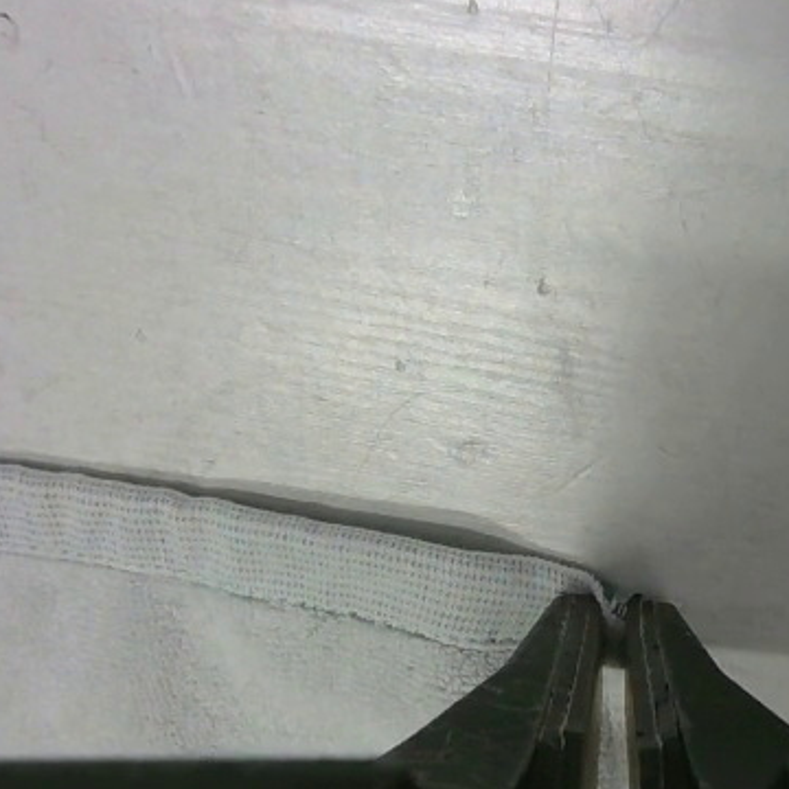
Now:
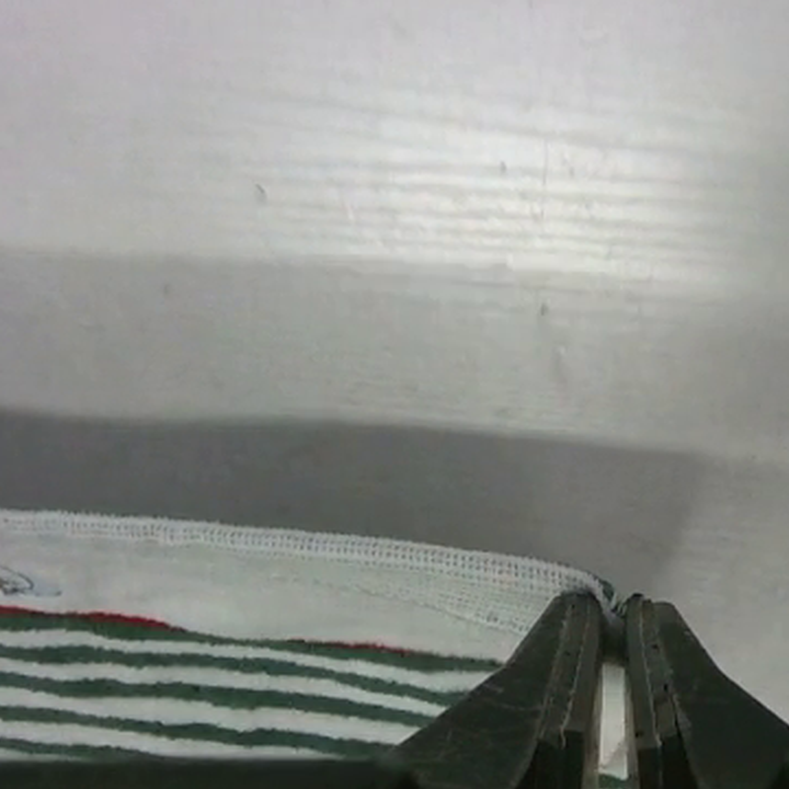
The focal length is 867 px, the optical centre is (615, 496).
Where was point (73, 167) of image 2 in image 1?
out of view
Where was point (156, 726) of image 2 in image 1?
out of view
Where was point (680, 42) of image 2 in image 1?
out of view
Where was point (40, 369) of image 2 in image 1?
out of view
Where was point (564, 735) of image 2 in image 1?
on the gripper
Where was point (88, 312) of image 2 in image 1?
out of view
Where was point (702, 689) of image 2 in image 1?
on the gripper
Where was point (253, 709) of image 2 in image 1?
out of view
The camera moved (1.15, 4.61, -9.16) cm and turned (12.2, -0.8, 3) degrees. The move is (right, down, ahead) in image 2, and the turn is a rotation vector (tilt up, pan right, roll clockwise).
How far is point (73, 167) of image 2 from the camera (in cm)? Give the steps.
In image 1: out of view, so can't triangulate
Depth by eye ≈ 22.2 cm
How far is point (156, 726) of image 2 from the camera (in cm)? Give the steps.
In image 1: out of view, so can't triangulate
Depth by eye ≈ 24.3 cm
